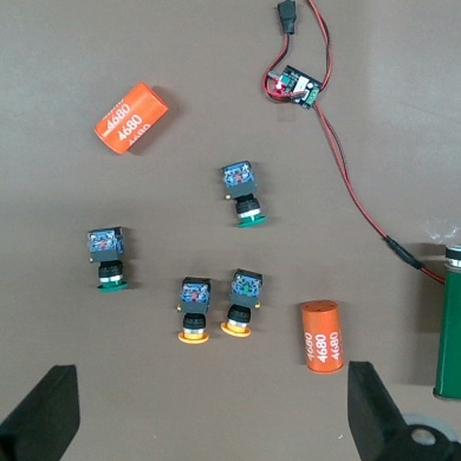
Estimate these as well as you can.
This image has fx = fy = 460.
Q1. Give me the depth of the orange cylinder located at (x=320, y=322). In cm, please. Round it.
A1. 55 centimeters

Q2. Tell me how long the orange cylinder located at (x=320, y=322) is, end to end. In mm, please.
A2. 87 millimeters

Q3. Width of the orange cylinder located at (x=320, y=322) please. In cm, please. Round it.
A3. 4 centimeters

